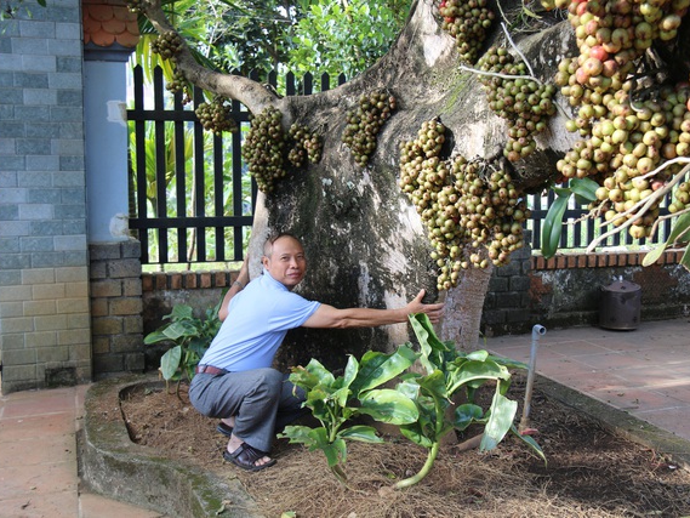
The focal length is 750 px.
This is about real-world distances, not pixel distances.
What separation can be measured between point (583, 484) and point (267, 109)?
2543 mm

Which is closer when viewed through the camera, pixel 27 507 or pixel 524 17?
pixel 524 17

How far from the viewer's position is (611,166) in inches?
88.3

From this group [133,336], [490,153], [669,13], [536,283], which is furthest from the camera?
[536,283]

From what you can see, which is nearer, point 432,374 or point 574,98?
point 574,98

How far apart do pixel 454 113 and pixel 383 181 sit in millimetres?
577

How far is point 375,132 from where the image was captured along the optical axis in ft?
12.0

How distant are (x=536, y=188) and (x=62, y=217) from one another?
369 cm

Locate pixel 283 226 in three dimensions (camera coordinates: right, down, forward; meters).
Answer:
(-0.36, -0.19, 4.44)

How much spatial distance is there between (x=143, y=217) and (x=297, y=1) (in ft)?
14.9

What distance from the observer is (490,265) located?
3431 millimetres

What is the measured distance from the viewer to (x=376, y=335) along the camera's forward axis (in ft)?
13.2

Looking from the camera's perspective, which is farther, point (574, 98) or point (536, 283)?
point (536, 283)

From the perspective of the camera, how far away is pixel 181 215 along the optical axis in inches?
241

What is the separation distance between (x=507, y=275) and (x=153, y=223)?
3.28 m

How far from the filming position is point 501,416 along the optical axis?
2997 mm

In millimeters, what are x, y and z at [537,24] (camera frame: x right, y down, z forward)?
(798, -969, 3103)

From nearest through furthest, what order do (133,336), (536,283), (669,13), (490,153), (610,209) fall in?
1. (669,13)
2. (610,209)
3. (490,153)
4. (133,336)
5. (536,283)

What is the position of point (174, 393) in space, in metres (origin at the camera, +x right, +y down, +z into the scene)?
(-1.11, 0.87, 4.89)

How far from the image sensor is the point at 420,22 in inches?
144

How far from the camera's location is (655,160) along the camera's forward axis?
2050 millimetres

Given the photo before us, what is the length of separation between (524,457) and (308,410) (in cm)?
115

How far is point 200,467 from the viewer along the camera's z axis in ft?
11.9
